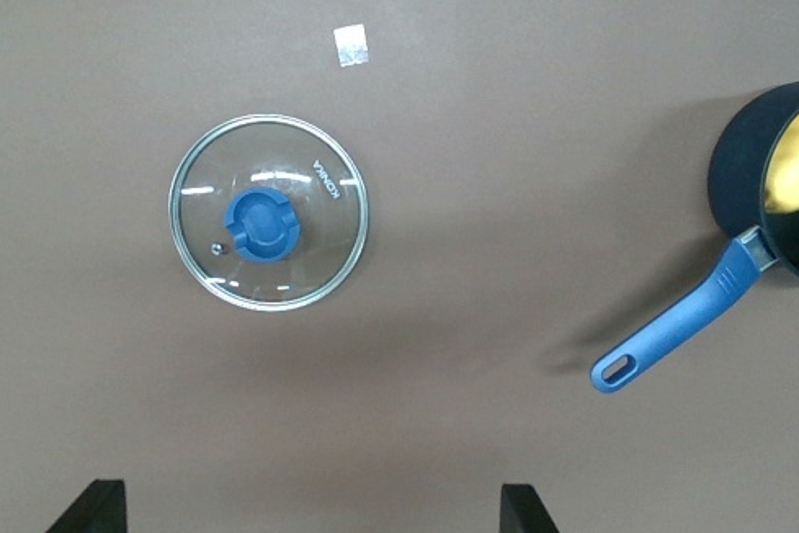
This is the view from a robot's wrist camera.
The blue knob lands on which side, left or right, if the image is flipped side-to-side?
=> Right.
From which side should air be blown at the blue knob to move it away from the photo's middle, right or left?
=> Right.
